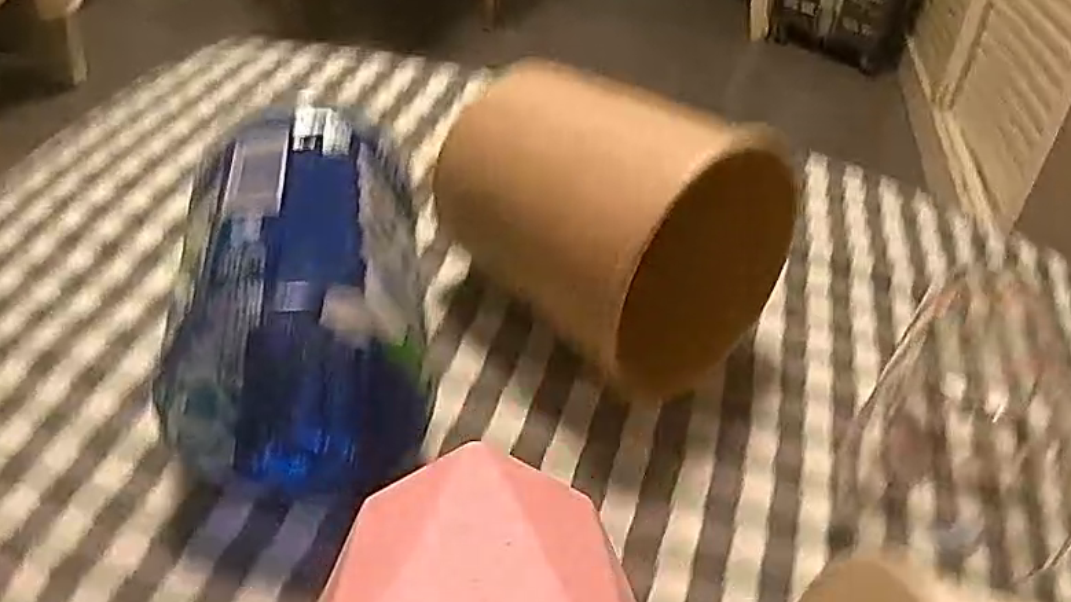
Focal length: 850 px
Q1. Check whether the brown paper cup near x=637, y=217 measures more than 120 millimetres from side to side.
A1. No.

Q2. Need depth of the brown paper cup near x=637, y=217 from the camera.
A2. 207 millimetres.

